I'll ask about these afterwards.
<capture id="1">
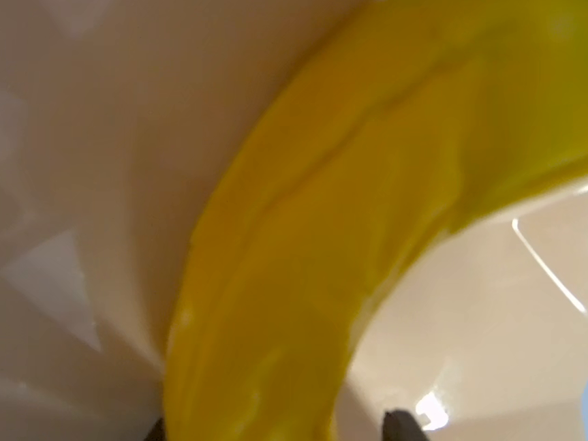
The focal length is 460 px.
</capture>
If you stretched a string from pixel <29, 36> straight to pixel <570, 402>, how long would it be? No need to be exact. The Euclidean distance from pixel <29, 36> to pixel <570, 402> measures 16 centimetres.
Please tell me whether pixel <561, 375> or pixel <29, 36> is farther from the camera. From the camera's viewpoint, the farther of pixel <561, 375> and pixel <29, 36> is pixel <561, 375>.
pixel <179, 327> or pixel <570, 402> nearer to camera The nearer to the camera, of pixel <179, 327> and pixel <570, 402>, is pixel <179, 327>.
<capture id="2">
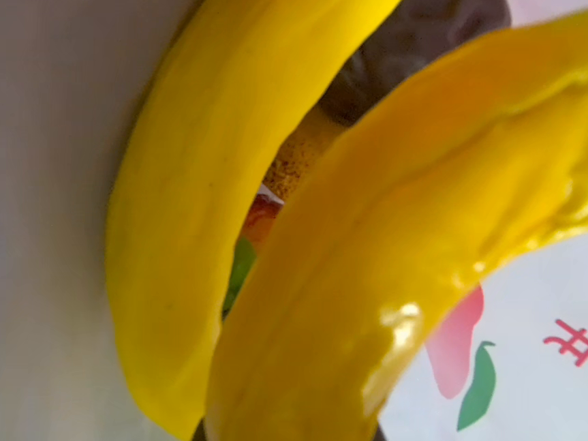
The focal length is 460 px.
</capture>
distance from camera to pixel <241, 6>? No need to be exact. From where the picture was taken, pixel <241, 6> is about 9 centimetres away.
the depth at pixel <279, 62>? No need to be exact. The depth of pixel <279, 62> is 9 centimetres.
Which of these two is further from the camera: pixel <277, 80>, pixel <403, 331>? Ranking pixel <277, 80> and pixel <403, 331> by depth, the farther comes out as pixel <277, 80>.
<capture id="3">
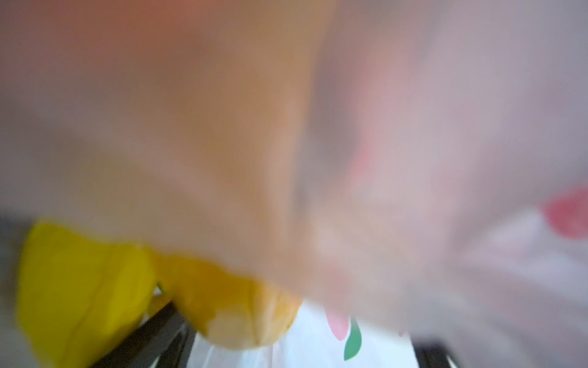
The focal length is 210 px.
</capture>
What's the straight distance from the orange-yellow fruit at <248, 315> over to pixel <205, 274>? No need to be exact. The vector from the orange-yellow fruit at <248, 315> to pixel <205, 274> has a length of 2 centimetres.
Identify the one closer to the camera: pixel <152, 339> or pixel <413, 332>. Between pixel <152, 339> and pixel <413, 332>, the lens is nearest to pixel <152, 339>.
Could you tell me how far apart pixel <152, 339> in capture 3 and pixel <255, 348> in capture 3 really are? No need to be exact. Pixel <255, 348> in capture 3 lies at a distance from pixel <152, 339> in capture 3 of about 4 centimetres.
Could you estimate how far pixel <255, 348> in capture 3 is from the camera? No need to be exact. Measured from the camera, pixel <255, 348> in capture 3 is 8 centimetres away.
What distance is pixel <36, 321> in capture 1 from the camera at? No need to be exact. The estimated depth of pixel <36, 321> in capture 1 from the camera is 7 centimetres.
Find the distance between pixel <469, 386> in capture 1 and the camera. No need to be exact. Pixel <469, 386> in capture 1 is at a depth of 13 centimetres.
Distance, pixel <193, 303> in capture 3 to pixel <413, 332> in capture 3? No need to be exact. Straight-line distance, pixel <193, 303> in capture 3 to pixel <413, 332> in capture 3: 9 centimetres.
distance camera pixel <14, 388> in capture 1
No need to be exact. The distance from the camera to pixel <14, 388> in capture 1 is 7 centimetres.
